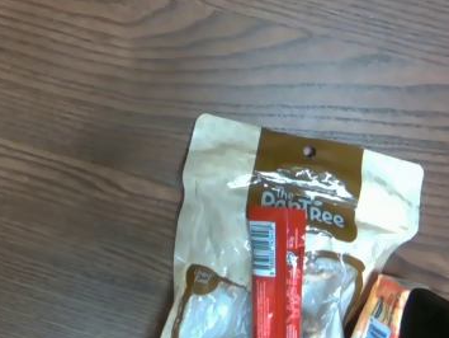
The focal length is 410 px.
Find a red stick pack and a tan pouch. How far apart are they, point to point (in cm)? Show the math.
Red stick pack: at (274, 223), depth ~ 24.6 cm
Tan pouch: at (253, 167), depth ~ 26.5 cm
Difference across the image ~ 3.5 cm
Depth difference = 26.5 - 24.6 = 1.9 cm
Straight-line distance = sqrt(difference across the image**2 + depth difference**2) = sqrt(3.5**2 + 1.9**2) = 4.0 cm
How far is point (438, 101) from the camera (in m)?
0.27
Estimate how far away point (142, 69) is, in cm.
27.9
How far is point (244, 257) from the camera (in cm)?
25.7
